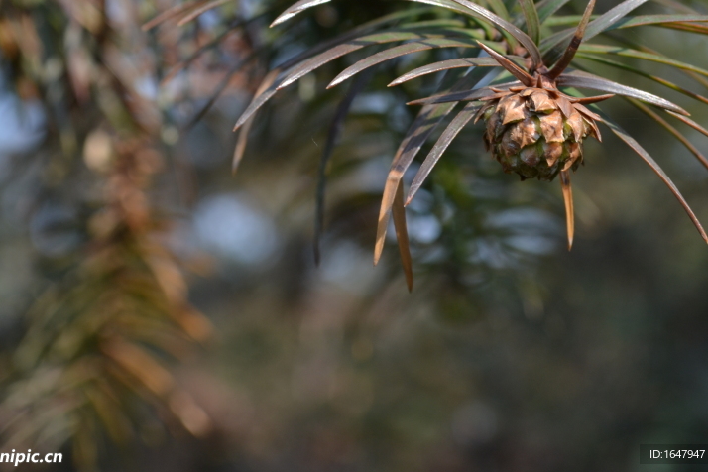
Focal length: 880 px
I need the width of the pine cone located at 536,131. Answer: That'd be about 20 mm.
